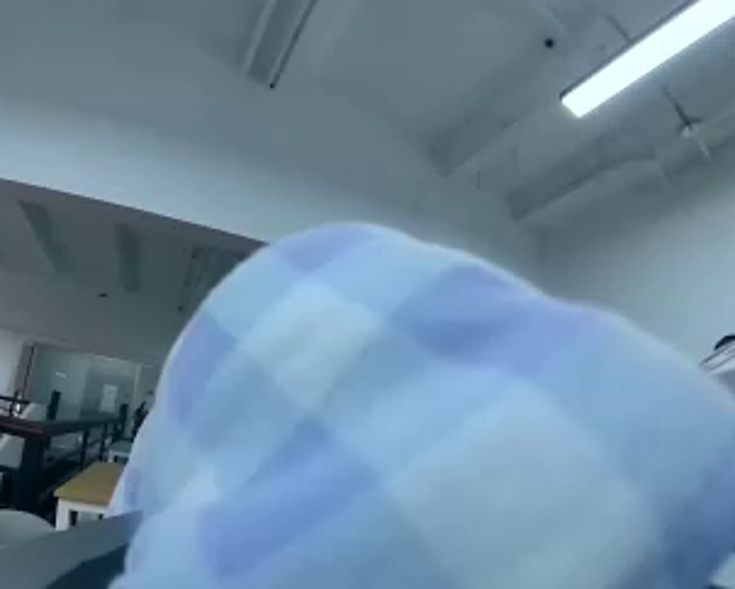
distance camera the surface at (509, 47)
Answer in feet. 7.2
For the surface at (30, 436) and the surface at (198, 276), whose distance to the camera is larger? surface at (198, 276)
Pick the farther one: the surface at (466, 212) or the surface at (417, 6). surface at (466, 212)
